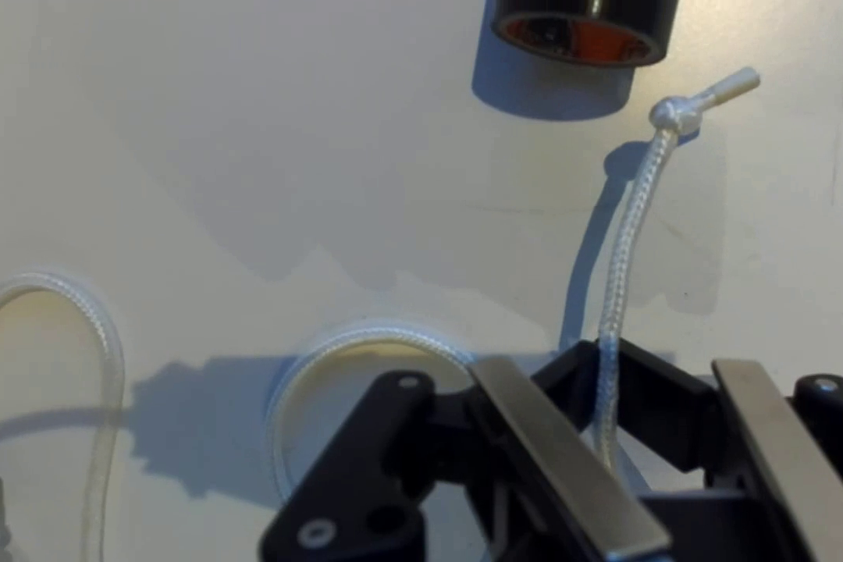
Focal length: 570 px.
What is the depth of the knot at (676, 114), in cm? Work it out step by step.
True size ≈ 1.4 cm
Edges: (654, 107), (701, 123)
Size in the image = √((701 - 654)² + (123 - 107)²) = 50 px
Depth = focal length × true size / size in the image = 570 × 1.4 / 50 = 16.0 cm
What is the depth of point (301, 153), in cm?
18.2
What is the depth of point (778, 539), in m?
0.079
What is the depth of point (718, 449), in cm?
12.0
